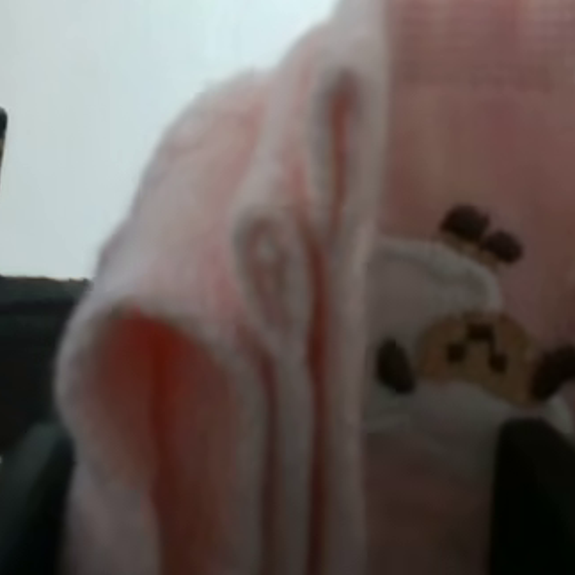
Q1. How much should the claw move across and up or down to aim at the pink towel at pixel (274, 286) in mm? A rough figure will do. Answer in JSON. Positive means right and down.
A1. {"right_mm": -1, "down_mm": -26}

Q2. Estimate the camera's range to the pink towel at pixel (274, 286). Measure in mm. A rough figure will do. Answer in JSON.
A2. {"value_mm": 100}

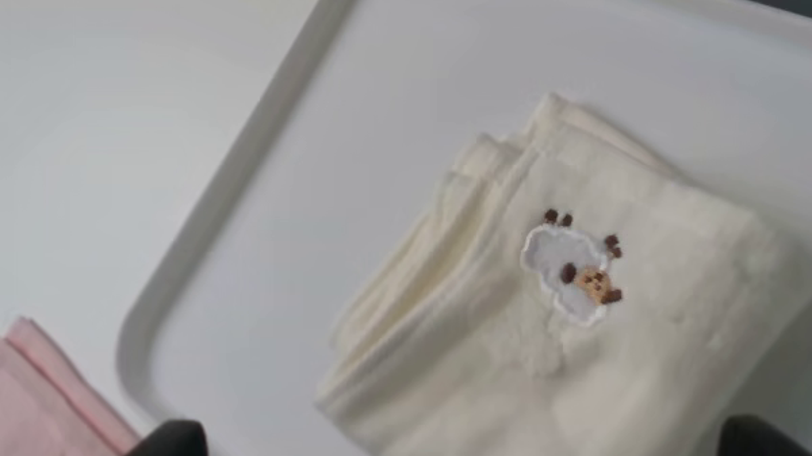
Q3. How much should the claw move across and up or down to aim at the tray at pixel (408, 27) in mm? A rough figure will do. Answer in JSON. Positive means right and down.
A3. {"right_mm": -7, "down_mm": -14}

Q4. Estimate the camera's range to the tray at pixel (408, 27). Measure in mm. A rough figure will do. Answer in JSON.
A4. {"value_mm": 382}

